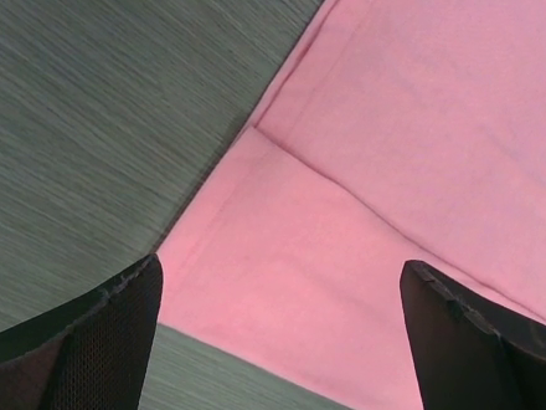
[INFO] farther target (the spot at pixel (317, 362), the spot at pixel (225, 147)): spot at pixel (317, 362)
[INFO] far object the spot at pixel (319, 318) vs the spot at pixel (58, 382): spot at pixel (319, 318)
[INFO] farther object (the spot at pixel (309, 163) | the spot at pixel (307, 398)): spot at pixel (307, 398)
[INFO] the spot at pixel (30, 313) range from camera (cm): 27.2
